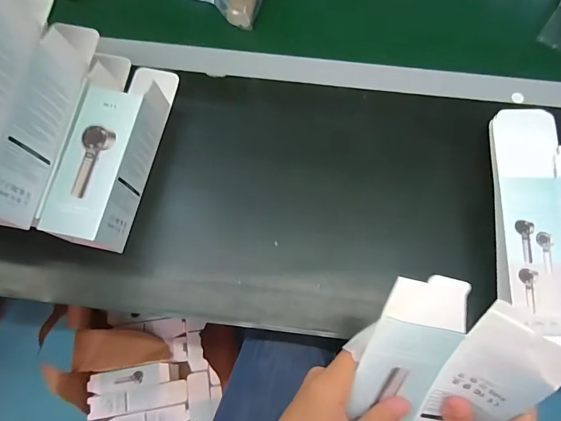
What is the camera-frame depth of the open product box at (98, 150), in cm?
40.0
